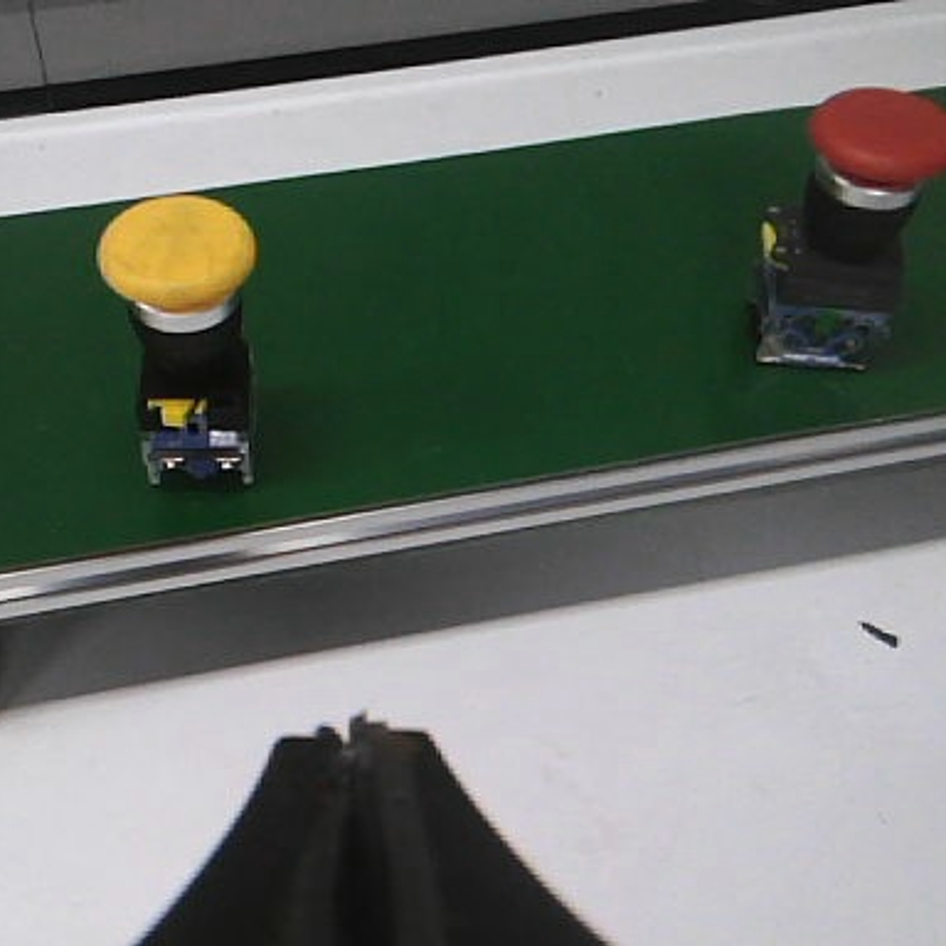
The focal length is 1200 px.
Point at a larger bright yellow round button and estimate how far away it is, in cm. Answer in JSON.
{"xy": [176, 252], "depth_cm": 29.3}
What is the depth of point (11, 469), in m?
0.346
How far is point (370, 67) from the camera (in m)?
0.594
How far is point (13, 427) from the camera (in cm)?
35.6
